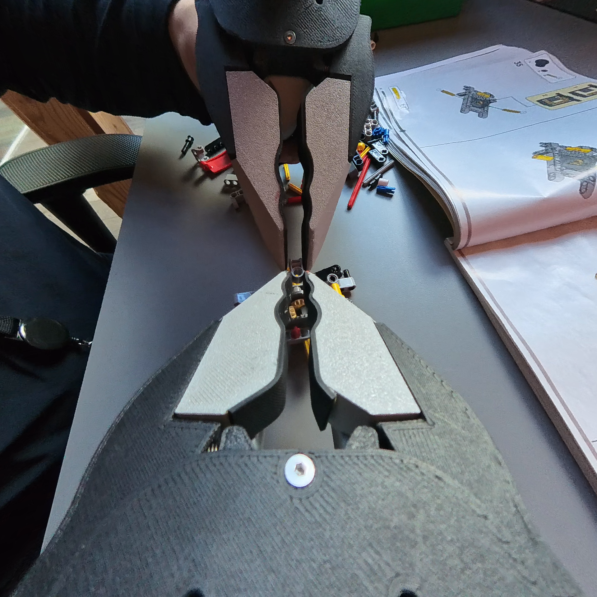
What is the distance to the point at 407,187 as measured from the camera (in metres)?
0.225

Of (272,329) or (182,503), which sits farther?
(272,329)

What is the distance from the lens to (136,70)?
205 mm

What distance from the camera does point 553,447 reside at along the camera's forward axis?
0.434ft

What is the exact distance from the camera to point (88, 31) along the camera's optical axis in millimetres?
195

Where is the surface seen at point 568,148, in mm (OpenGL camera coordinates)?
(200, 111, -186)

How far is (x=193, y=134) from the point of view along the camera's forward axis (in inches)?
12.00

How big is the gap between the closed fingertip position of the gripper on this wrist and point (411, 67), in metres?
0.336

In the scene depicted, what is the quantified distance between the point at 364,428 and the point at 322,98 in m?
0.154

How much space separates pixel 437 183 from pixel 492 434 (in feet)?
0.554

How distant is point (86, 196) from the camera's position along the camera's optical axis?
4.380 ft

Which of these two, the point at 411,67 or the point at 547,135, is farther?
the point at 411,67

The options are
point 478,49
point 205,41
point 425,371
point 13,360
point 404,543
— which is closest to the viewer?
point 404,543

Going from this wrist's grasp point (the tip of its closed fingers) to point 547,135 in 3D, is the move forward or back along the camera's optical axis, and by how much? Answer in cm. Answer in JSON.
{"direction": "forward", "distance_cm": 4.9}

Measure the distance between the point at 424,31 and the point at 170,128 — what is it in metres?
0.364

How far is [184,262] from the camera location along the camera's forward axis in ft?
0.722

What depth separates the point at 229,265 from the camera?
0.698 ft

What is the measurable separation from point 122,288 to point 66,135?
2.861 ft

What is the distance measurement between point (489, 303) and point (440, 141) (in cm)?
16.0

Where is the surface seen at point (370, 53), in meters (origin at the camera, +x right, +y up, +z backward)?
(0.038, 0.130, -0.133)

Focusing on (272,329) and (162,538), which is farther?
(272,329)

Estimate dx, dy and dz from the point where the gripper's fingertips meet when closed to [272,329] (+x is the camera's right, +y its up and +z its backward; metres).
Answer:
(-0.009, -0.025, 0.061)

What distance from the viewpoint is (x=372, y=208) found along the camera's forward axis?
220 mm

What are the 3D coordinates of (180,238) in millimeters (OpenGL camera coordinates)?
(-110, 56, -234)

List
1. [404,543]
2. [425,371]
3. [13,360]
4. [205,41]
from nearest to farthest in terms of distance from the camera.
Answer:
[404,543] < [425,371] < [205,41] < [13,360]

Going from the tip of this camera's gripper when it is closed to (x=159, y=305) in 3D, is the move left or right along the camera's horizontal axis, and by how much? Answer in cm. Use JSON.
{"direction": "left", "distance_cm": 11.3}

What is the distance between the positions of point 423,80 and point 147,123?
0.346 meters
